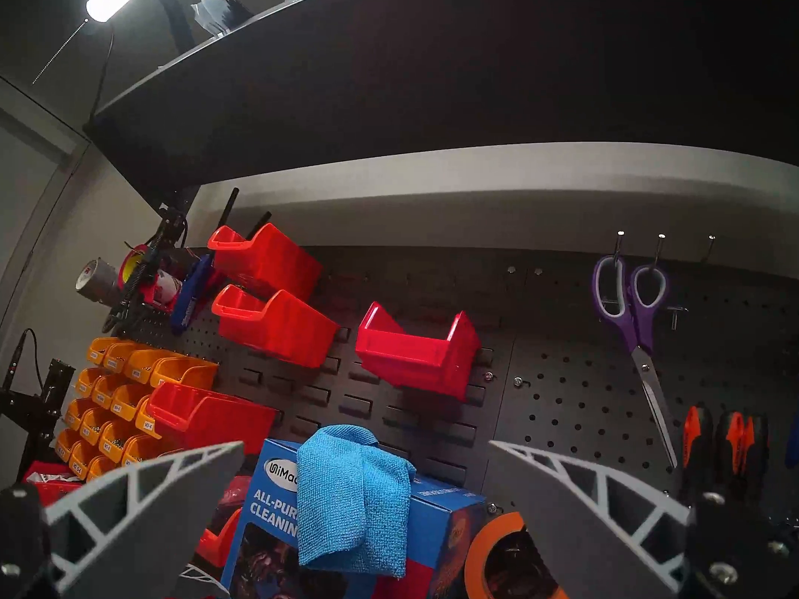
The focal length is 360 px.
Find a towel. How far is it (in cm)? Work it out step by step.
Location: (351, 484)
Opposite edges: (297, 493), (408, 504)
Size in pixels = sqrt((408 - 297)^2 + (504 - 493)^2) = 112 px
Physical size ≈ 8.3 cm
Depth = focal length * physical size / size in pixels = 360 * 8.3 / 112 = 26.7 cm
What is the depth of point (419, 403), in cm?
47.9
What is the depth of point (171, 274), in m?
0.767
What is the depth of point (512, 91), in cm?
43.7
